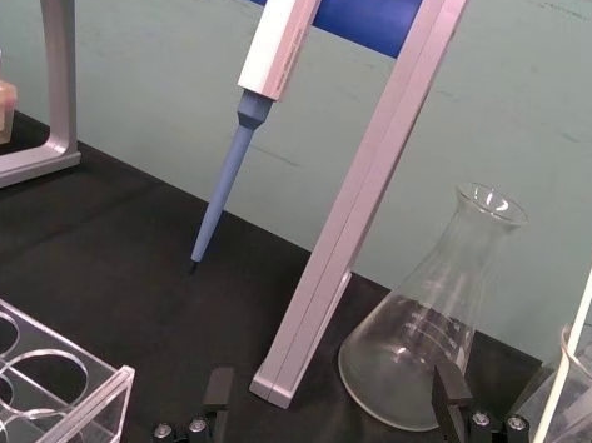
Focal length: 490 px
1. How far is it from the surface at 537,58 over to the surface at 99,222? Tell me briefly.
About 19.8 inches.
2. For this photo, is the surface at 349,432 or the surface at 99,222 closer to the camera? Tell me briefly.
Looks like the surface at 349,432.
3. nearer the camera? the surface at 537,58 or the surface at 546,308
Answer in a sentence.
The surface at 537,58 is closest.
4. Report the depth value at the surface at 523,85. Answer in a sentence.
It's roughly 22.6 inches from the lens.
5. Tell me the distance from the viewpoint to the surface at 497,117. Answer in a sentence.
It's 23.4 inches away.
